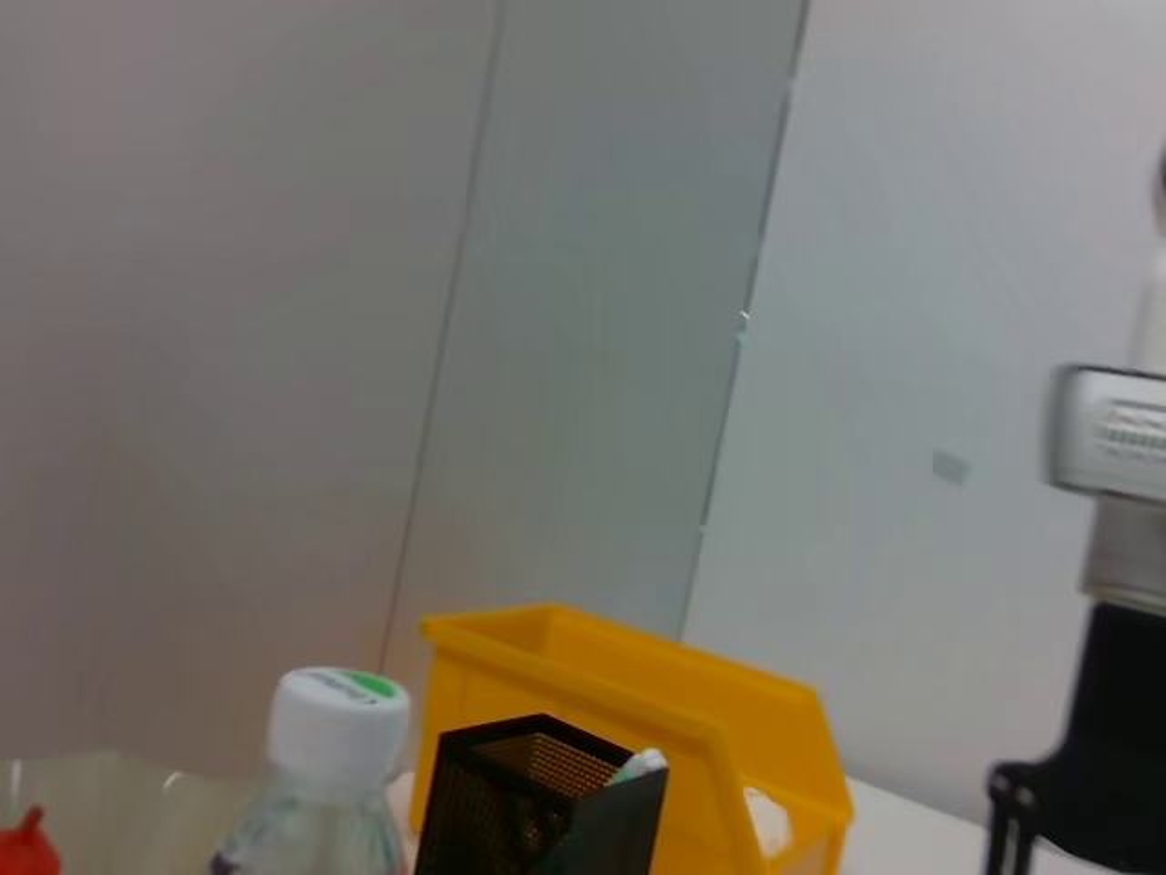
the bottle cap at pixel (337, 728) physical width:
3.1 cm
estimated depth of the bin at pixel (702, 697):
66.1 cm
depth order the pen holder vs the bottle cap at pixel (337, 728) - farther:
The pen holder
